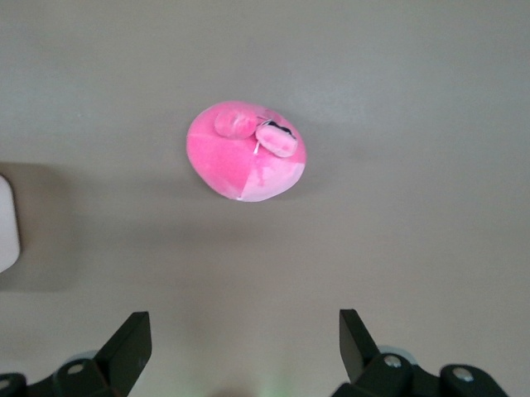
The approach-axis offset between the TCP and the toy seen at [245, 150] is 29.1 centimeters.
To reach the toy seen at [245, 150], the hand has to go left.
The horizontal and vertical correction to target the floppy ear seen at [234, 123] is 2.9 centimeters to the left and 12.9 centimeters up.
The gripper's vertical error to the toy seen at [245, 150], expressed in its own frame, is 9.4 centimeters up.
